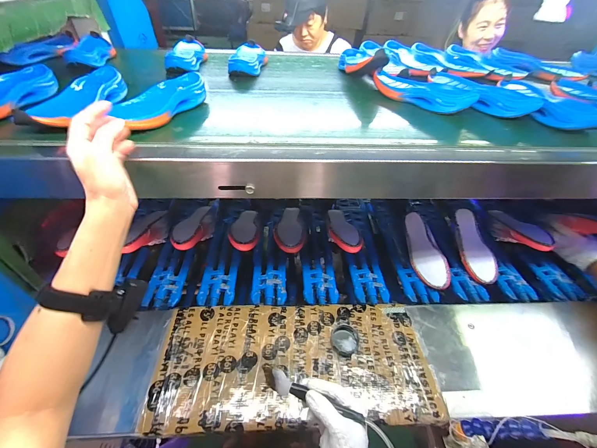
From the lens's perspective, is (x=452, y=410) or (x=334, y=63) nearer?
(x=452, y=410)

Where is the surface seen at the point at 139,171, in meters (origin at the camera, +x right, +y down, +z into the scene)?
(-0.498, -0.165, 0.836)

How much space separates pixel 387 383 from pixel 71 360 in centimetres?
52.5

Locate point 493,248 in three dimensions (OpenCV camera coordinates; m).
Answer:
(0.653, 0.082, 0.890)

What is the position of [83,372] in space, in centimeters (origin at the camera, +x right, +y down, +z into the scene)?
(-25.0, 17.3, 30.9)

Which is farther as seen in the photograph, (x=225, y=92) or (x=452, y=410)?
(x=225, y=92)

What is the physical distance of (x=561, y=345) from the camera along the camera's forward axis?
0.79 metres

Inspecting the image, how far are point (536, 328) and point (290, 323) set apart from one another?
0.84m

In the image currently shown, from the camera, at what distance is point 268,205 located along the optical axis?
965 mm

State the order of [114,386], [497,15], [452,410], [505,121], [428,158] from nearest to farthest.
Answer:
[428,158] → [452,410] → [505,121] → [114,386] → [497,15]

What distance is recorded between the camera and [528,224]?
871mm

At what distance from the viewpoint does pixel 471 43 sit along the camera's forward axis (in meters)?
1.15

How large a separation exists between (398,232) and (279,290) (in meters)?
0.42

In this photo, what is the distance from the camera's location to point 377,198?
1012 mm

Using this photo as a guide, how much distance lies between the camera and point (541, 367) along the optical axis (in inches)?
33.96

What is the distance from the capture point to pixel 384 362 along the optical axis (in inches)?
22.38

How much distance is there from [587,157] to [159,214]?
1.05 meters

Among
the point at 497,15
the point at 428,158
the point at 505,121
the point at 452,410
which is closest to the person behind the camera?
the point at 428,158

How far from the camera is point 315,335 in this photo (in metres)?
0.60

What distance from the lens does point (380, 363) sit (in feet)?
1.86

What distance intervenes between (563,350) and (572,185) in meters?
0.48

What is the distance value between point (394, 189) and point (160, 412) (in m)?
0.96

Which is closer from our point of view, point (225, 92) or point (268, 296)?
point (225, 92)
